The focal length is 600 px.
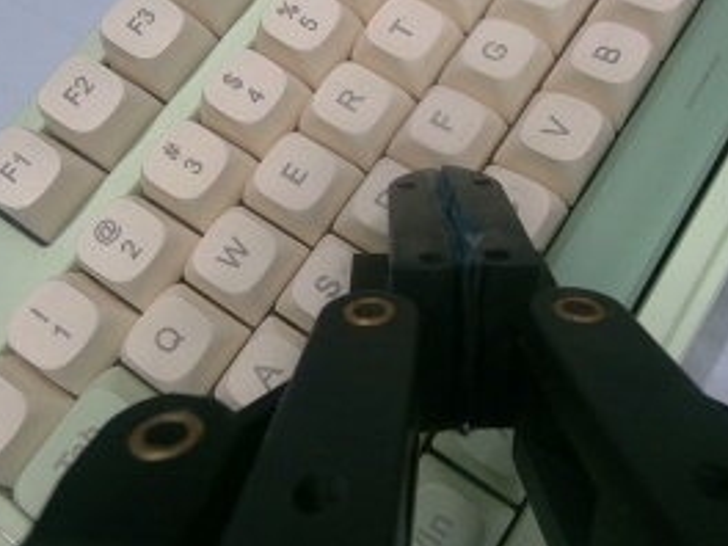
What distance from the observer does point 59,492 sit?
5.7cm

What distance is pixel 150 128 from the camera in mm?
127

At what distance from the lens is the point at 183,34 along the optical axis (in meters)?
0.125

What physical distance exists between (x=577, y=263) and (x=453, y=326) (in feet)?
0.104

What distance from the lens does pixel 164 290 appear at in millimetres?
114

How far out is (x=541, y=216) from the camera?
10.3cm

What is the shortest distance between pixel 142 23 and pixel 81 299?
5.8cm

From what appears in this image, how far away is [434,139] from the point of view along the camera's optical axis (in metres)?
0.111

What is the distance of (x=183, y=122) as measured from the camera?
118 mm

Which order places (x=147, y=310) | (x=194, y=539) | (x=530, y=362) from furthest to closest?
(x=147, y=310) > (x=530, y=362) > (x=194, y=539)

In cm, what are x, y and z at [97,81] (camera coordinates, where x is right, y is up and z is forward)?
(-5.3, 3.8, 12.2)

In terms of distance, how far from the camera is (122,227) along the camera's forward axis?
4.48 inches

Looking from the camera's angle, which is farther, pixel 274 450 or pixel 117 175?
pixel 117 175

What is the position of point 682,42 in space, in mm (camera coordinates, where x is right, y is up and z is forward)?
(64, 46, 114)

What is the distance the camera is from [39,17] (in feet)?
0.612

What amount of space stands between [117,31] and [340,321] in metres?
0.087

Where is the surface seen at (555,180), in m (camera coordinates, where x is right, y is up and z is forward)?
(0.035, 0.017, 0.107)

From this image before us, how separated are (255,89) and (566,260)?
0.068 metres

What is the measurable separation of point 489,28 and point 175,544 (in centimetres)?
10.5

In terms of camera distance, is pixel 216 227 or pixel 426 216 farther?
pixel 216 227

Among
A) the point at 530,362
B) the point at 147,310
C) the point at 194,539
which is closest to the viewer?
the point at 194,539

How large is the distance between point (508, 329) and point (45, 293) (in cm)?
8.3
